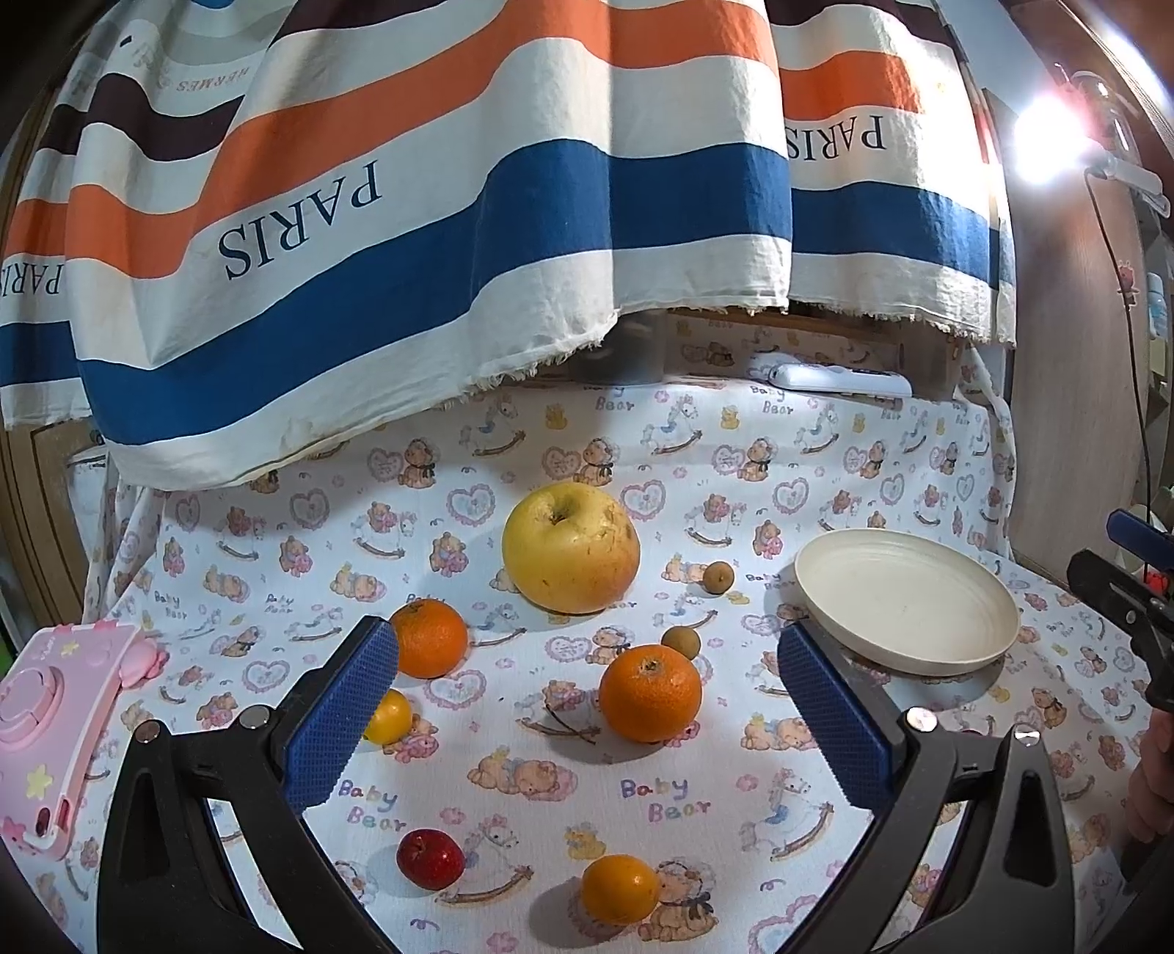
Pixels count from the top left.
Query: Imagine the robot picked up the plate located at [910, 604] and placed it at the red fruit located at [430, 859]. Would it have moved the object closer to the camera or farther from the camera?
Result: closer
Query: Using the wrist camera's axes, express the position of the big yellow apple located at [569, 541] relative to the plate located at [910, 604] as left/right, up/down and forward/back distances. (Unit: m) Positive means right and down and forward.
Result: -0.260, -0.057, -0.006
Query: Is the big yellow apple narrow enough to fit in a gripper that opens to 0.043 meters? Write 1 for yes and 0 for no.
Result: 0
